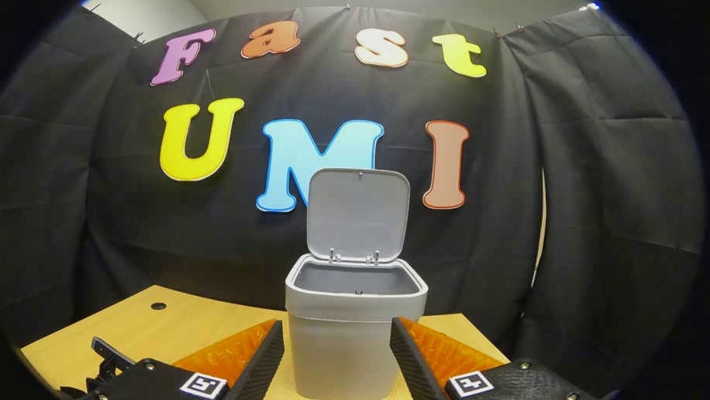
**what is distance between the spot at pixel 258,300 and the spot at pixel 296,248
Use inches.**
Straight line: 9.7 in.

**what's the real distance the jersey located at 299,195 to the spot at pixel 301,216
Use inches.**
I can't find the jersey in this picture.

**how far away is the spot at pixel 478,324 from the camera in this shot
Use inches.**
Depth: 27.6 in.

